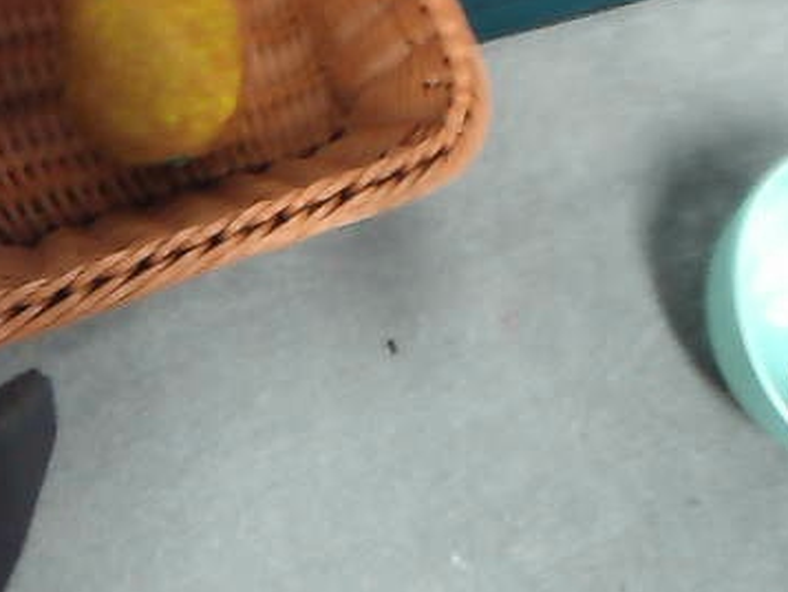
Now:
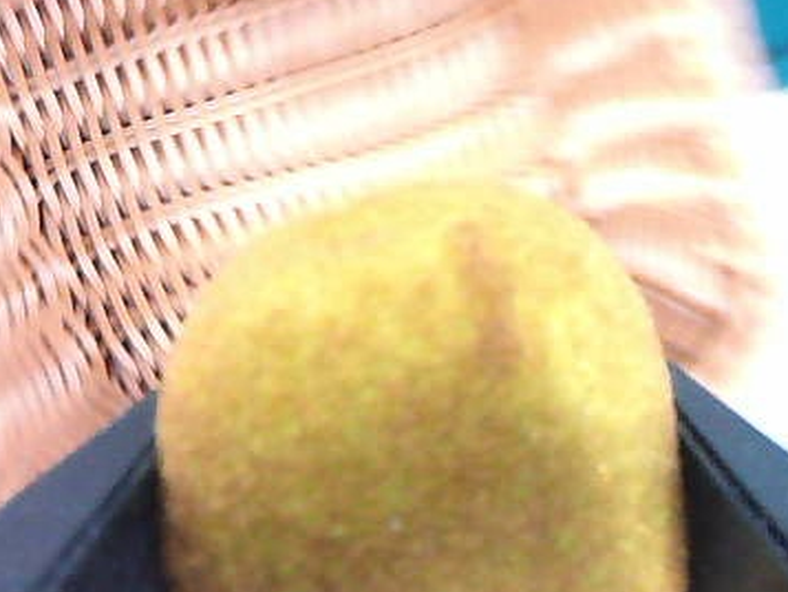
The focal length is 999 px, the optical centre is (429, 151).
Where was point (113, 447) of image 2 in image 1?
on the gripper
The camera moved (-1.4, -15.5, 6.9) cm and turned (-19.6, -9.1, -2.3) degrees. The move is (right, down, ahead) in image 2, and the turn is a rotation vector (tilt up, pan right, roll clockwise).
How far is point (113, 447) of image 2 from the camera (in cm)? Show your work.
Same point in image 1: it moves with the camera, so can't triangulate
Depth by eye ≈ 10.0 cm
